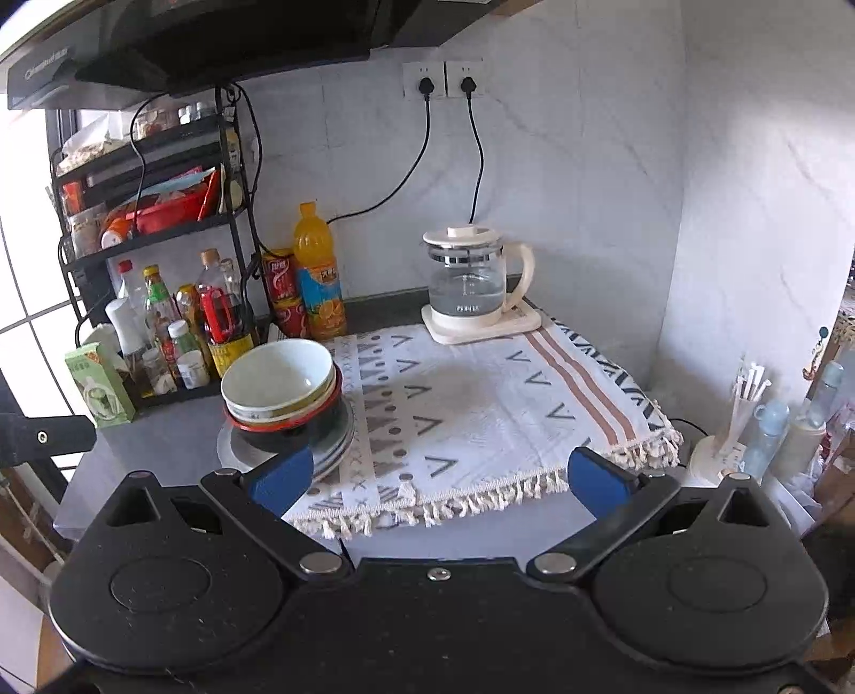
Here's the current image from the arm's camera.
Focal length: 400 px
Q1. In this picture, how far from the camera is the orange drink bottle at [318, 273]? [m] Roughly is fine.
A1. About 0.71 meters

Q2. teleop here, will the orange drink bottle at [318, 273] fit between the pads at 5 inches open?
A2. Yes

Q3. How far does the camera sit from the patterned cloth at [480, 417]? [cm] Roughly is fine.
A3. About 57 centimeters

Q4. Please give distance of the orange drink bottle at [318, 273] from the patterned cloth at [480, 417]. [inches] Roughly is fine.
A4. About 16 inches

